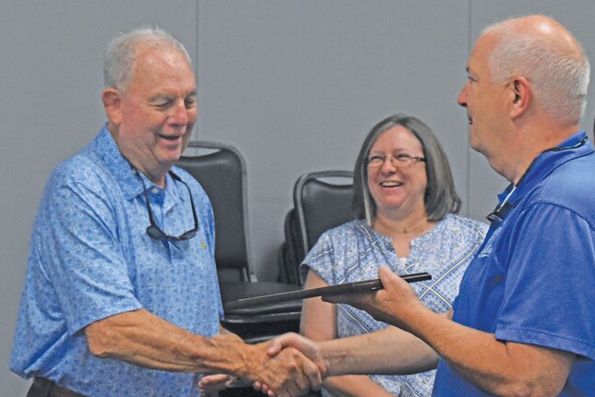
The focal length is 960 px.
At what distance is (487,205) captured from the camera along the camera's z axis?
4.66 meters

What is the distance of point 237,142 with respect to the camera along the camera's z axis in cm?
411

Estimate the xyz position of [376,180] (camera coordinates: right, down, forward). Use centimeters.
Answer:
(23, -5, 285)

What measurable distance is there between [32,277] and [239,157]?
1615 mm

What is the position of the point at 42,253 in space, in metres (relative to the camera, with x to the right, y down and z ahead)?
(-0.59, 0.13, 2.21)

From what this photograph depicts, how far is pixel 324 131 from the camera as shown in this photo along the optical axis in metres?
4.30

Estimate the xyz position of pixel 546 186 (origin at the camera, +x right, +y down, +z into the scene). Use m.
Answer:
(0.42, -0.02, 1.62)

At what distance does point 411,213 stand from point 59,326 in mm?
1124

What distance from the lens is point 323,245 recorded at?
2772 mm

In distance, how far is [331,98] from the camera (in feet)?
14.2

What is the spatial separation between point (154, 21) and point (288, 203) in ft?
3.17

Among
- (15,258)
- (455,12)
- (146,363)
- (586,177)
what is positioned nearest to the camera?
(586,177)

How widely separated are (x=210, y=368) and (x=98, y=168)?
54cm

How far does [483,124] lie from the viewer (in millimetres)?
1770

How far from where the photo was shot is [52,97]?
148 inches

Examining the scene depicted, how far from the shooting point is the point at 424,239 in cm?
277

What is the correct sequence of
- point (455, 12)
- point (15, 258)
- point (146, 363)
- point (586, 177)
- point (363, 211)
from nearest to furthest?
point (586, 177) → point (146, 363) → point (363, 211) → point (15, 258) → point (455, 12)

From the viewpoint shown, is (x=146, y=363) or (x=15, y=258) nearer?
(x=146, y=363)

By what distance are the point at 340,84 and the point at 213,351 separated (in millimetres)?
2331

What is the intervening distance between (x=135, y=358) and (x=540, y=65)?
105cm

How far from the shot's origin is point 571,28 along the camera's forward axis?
16.1ft

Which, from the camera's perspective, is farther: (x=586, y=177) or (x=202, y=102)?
(x=202, y=102)

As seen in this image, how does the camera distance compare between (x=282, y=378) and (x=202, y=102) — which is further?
(x=202, y=102)
